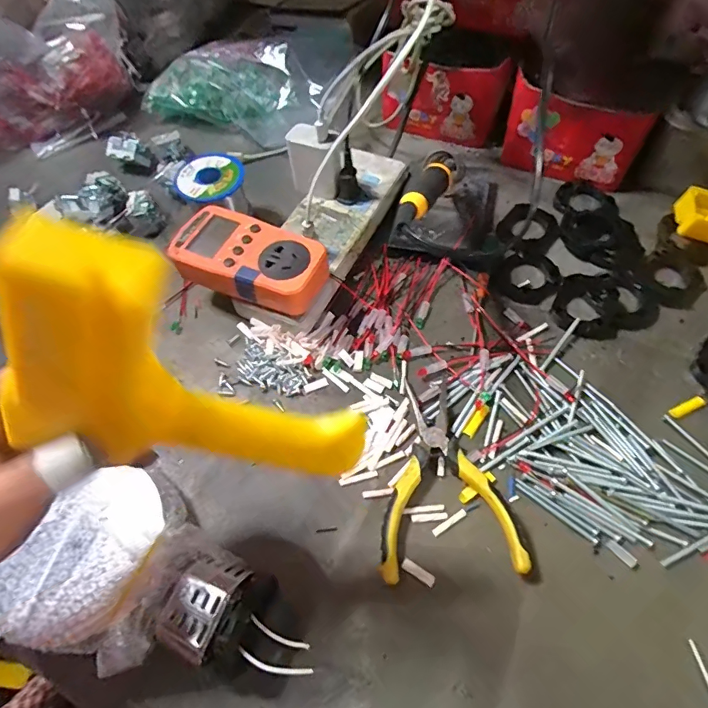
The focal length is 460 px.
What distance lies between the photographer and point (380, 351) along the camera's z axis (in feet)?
1.293

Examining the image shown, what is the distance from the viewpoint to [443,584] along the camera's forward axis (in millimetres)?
307

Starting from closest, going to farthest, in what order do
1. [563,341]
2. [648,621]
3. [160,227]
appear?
1. [648,621]
2. [563,341]
3. [160,227]

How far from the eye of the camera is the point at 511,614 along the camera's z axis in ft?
0.974

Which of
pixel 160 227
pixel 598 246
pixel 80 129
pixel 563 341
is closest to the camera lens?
pixel 563 341

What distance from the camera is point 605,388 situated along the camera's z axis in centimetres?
37.6

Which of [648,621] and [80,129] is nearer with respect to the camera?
[648,621]

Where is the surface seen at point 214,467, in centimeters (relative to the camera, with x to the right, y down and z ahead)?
(-10.7, 8.7, 35.3)

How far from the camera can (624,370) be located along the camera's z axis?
38.4cm

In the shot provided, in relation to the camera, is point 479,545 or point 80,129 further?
point 80,129

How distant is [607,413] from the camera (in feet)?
1.184

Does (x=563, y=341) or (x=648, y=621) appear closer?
(x=648, y=621)

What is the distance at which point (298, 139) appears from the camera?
0.423 meters

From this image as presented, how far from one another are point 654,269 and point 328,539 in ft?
1.245

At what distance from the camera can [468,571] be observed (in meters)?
0.311

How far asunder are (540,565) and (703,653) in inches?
4.01

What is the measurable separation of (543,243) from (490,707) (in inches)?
15.07

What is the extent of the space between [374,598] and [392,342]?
19.7 cm

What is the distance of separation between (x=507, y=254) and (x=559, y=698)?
13.71 inches

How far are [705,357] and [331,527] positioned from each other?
335 millimetres

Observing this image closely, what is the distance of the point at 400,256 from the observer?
458 millimetres

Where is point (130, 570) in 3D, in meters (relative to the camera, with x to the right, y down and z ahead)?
(-0.144, 0.139, 0.296)

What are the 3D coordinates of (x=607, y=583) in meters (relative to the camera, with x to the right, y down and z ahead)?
(0.169, 0.152, 0.306)
